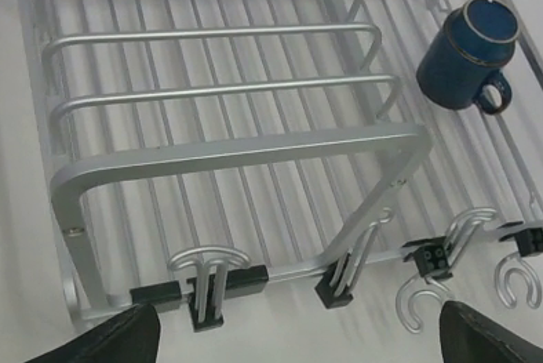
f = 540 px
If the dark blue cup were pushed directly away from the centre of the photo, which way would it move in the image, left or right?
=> right
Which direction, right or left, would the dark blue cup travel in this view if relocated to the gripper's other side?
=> left
